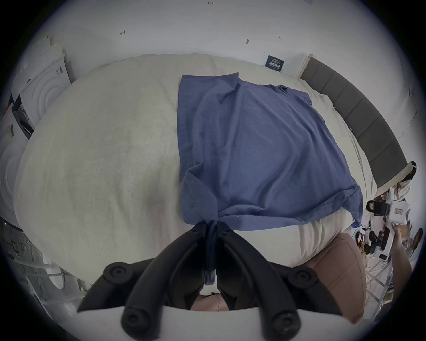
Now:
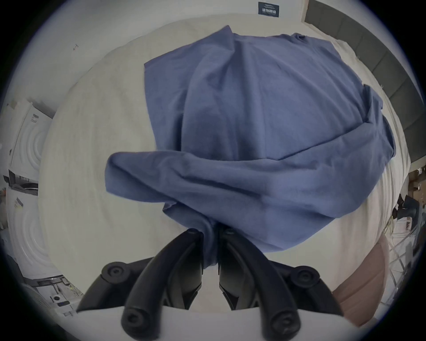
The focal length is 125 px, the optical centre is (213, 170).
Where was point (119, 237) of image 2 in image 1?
[130, 156]
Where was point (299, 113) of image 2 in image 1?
[259, 123]
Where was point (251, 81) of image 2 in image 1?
[237, 103]
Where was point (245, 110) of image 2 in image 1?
[230, 114]
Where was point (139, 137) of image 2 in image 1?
[170, 110]
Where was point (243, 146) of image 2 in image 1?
[225, 126]
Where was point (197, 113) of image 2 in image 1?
[207, 108]
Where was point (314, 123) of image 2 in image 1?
[268, 130]
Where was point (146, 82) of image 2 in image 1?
[179, 87]
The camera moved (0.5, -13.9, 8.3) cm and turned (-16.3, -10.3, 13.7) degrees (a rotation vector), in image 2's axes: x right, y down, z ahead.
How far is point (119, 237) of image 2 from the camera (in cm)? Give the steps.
In image 1: (130, 156)
Lens distortion: too large to triangulate
Depth ≈ 12.1 cm
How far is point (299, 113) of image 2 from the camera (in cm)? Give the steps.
In image 1: (259, 123)
Lens distortion: too large to triangulate
Depth ≈ 12.9 cm
